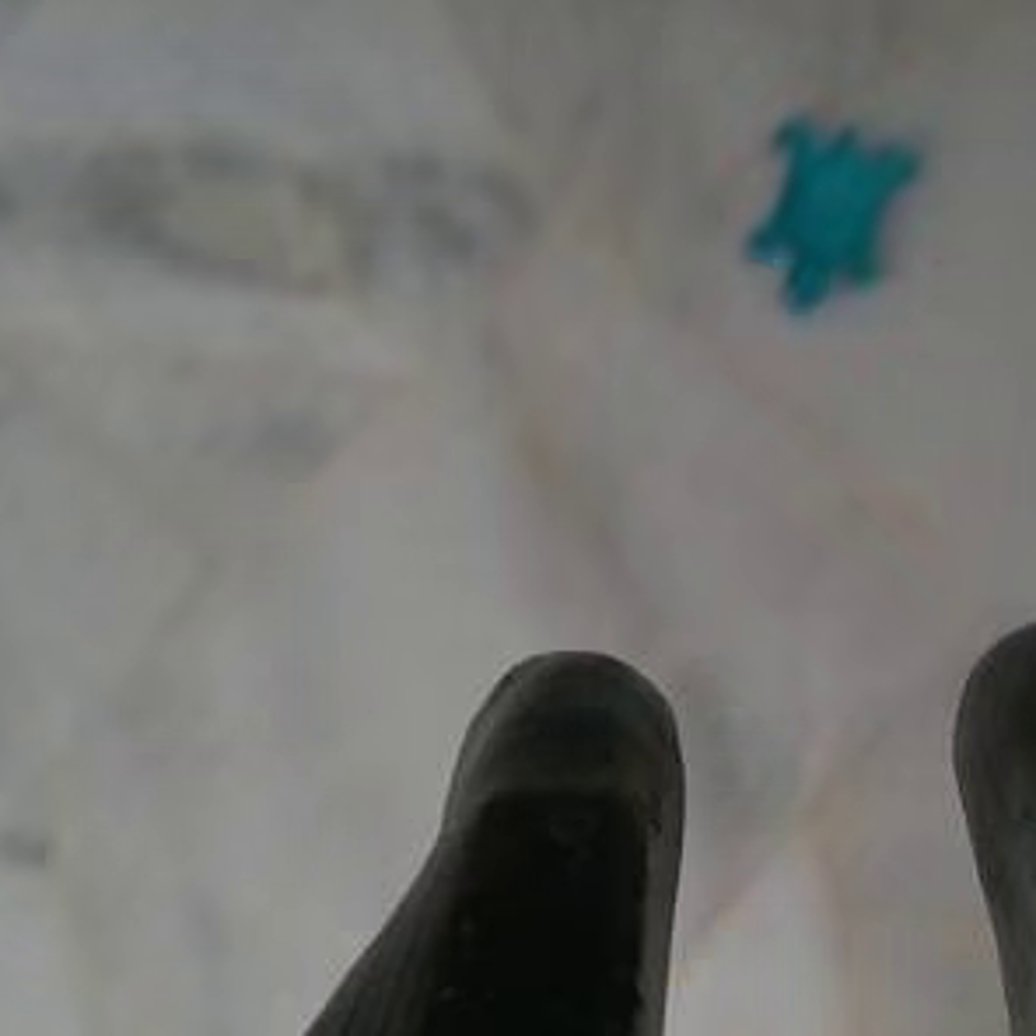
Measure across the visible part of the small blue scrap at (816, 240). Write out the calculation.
Real span ~ 9.3 cm
Edge pixels: (794, 309), (854, 129)
Apparent span = sqrt((854 - 794)**2 + (309 - 129)**2) = 190 px
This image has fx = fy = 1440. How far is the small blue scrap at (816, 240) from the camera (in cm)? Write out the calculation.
Depth = focal length * real span / apparent span = 1440 * 9.3 / 190 = 70.5 cm
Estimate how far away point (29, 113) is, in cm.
83.2
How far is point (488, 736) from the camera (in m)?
0.10
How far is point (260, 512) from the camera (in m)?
0.75
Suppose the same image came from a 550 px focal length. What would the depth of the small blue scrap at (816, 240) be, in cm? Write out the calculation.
Depth = focal length * real span / apparent span = 550 * 9.3 / 190 = 26.9 cm
